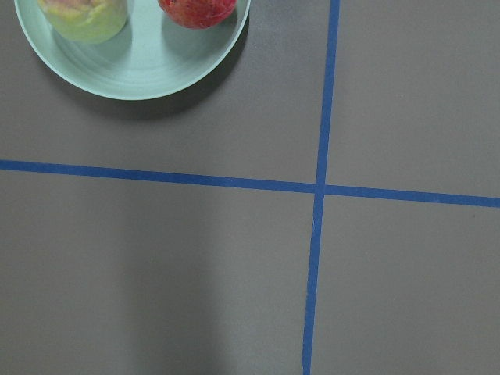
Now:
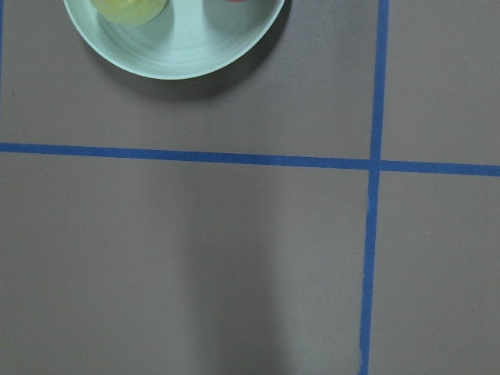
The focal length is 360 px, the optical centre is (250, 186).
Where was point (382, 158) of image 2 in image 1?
[327, 183]
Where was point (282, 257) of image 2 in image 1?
[231, 275]
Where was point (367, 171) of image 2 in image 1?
[313, 194]
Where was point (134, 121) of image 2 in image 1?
[87, 137]
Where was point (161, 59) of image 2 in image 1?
[117, 79]
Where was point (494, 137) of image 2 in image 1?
[425, 167]
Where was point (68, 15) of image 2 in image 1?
[21, 27]
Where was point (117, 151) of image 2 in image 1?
[68, 166]
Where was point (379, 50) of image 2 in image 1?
[326, 83]
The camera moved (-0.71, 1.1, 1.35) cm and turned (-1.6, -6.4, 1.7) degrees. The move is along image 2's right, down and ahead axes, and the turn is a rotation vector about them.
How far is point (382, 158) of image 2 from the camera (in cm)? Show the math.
Match in image 1: (327, 183)
Lens distortion: small
With the camera's turn undone = (327, 183) rotated by (1.6, 6.4, -1.7) degrees = (370, 170)
Parallax in x = 370 − 382 = -12 px
Pixels from centre = 370 − 250 = 120 px
Depth = (focal length × move right − pixels from centre × move ahead) / parallax = (360 × (-0.71) − 120 × 1.35) / (-12) = (-255.6 − 162) / (-12) = -417.6 / (-12) = 34.8 cm
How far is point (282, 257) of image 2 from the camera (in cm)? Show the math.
Match in image 1: (231, 275)
Lens distortion: small
With the camera's turn undone = (231, 275) rotated by (1.6, 6.4, -1.7) degrees = (274, 264)
Parallax in x = 274 − 282 = -8 px, too small to triangulate
Depth by eye ≈ 36.6 cm
